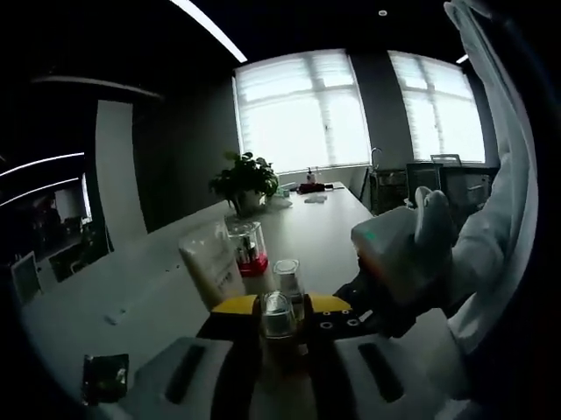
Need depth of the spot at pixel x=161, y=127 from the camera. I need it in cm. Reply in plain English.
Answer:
Looking through the camera, the spot at pixel x=161, y=127 is about 236.0 centimeters away.
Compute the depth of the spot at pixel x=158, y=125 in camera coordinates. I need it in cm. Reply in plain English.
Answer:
Along the camera's viewing axis, the spot at pixel x=158, y=125 is 231.6 centimeters out.
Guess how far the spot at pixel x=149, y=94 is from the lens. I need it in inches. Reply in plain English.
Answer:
The spot at pixel x=149, y=94 sits 78.0 inches from the camera.
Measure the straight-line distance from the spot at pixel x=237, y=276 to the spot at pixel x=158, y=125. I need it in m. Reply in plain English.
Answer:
The segment joining the spot at pixel x=237, y=276 and the spot at pixel x=158, y=125 has a length of 3.327 meters.
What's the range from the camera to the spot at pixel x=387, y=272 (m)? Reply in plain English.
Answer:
The distance from the camera to the spot at pixel x=387, y=272 is 0.099 meters.
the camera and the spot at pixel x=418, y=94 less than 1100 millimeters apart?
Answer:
no
